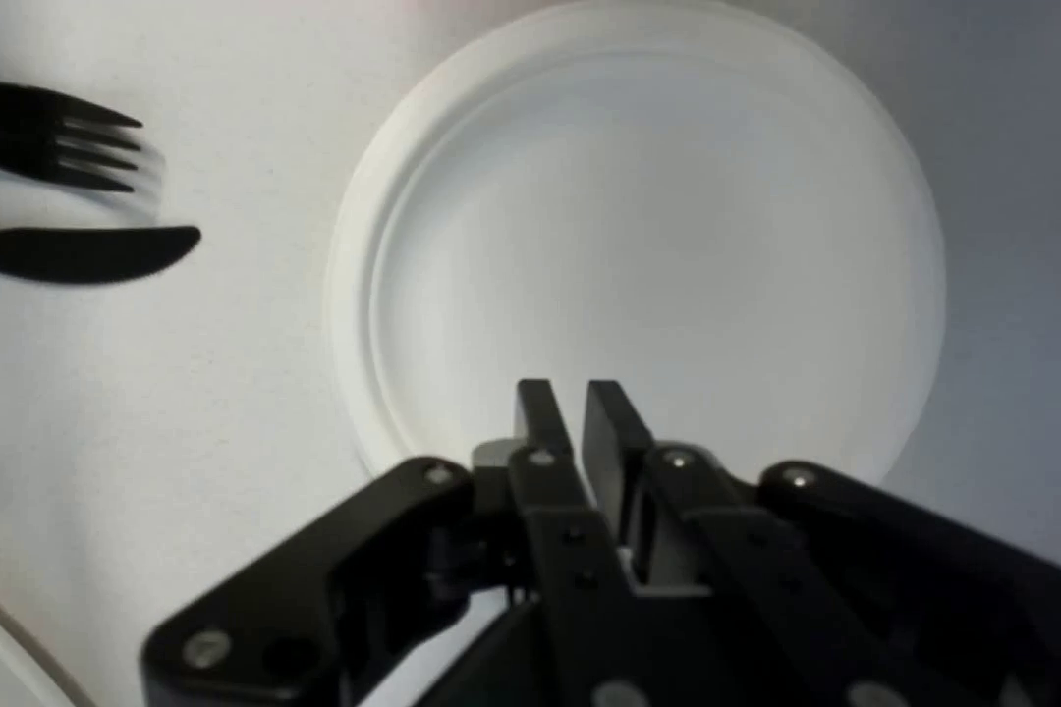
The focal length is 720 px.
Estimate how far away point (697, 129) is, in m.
0.178
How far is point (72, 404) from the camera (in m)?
0.209
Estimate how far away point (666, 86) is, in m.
0.175
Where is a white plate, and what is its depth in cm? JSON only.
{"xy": [640, 217], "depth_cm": 18.4}
